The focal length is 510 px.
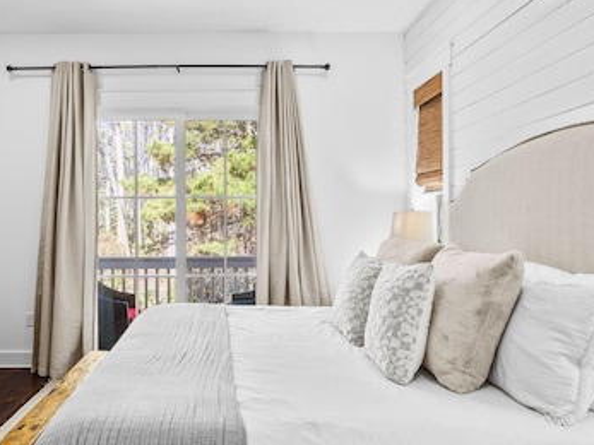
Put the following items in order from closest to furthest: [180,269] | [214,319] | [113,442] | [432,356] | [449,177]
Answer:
1. [113,442]
2. [432,356]
3. [214,319]
4. [449,177]
5. [180,269]

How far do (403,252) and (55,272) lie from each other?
2.63 meters

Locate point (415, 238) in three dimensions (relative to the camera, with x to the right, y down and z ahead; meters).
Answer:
(0.73, 0.11, 3.39)

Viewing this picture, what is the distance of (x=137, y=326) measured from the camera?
2.23 meters

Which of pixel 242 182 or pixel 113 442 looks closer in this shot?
pixel 113 442

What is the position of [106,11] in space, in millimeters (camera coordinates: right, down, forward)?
(-1362, -1504, 3524)

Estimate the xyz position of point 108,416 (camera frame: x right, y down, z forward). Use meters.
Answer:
(-0.48, 0.49, 1.22)

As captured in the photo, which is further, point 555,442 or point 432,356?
point 432,356

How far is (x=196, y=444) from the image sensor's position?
1.19m

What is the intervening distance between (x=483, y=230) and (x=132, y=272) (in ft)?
8.84

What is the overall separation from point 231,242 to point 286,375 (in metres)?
2.55

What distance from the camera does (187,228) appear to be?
4.10 meters

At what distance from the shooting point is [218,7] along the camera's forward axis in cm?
358

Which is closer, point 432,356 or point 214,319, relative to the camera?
point 432,356

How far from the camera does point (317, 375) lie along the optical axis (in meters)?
1.67

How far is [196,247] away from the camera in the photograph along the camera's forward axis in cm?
410

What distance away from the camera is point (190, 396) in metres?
1.38

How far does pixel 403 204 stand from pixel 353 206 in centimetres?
39

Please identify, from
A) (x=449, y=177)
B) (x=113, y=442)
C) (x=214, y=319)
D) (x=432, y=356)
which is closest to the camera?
(x=113, y=442)

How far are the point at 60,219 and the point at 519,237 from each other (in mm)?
3075

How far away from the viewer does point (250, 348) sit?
2004 millimetres

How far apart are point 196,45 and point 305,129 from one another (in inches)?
43.1

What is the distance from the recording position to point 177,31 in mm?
3989
